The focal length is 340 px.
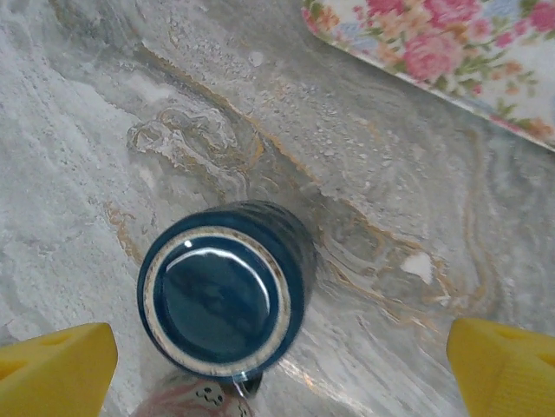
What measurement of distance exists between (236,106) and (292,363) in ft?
0.61

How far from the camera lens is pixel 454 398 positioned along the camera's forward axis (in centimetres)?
22.5

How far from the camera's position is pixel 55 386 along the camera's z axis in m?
0.07

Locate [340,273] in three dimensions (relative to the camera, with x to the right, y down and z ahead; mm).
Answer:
(42, 44, 232)

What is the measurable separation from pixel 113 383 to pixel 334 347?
0.17 meters

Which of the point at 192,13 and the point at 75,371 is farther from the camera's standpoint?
the point at 192,13

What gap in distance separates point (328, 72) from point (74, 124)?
0.19 meters

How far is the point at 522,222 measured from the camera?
0.21m

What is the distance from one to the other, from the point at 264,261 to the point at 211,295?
3.0cm

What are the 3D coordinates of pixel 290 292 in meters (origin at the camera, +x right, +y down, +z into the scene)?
(0.005, 0.037, 0.151)

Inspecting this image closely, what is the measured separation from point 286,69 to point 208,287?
15.5 cm

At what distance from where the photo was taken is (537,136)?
0.684ft

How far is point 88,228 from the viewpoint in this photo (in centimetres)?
25.6

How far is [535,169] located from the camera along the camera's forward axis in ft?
0.69

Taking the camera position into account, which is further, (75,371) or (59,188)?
(59,188)

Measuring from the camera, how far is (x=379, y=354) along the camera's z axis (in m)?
0.23

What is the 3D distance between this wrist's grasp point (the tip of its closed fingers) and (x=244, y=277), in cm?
6.2

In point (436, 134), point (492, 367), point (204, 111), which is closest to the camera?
point (492, 367)

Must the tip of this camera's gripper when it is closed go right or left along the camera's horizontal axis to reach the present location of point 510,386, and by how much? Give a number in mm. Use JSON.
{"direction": "right", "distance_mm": 47}

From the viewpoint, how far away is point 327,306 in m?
0.23

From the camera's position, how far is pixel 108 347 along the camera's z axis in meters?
0.09

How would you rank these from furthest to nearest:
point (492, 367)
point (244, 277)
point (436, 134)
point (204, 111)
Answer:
point (204, 111)
point (436, 134)
point (244, 277)
point (492, 367)

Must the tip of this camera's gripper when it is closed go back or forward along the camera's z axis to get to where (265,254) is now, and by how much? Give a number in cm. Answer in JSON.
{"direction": "forward", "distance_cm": 5.7}

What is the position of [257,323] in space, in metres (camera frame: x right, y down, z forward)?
(-0.009, 0.052, 0.153)

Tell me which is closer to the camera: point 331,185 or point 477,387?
point 477,387

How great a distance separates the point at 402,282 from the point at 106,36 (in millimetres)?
275

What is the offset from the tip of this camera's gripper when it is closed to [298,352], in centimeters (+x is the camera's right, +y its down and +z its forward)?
(1.3, 6.6, 14.5)
